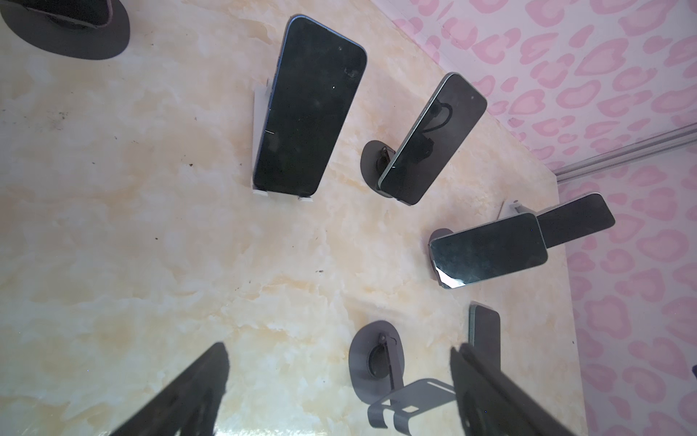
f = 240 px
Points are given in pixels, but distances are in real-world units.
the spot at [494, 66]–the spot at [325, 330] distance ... 24 in.
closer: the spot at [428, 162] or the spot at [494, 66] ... The spot at [428, 162].
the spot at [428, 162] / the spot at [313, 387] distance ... 11 in.
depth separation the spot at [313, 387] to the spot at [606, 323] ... 13 in.
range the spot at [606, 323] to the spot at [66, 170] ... 38 in.
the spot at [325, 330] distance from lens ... 11 in.
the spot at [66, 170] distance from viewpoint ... 8 in.
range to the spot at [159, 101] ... 9 in.
